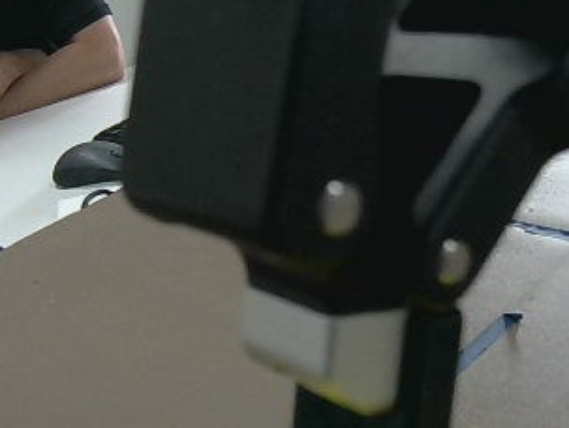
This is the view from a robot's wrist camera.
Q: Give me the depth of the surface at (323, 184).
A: approximately 0.094 m
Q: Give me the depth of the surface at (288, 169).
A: approximately 0.092 m
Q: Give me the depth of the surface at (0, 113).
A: approximately 1.363 m
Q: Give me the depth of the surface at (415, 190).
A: approximately 0.106 m
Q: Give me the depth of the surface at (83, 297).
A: approximately 0.609 m
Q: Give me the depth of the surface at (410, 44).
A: approximately 0.114 m
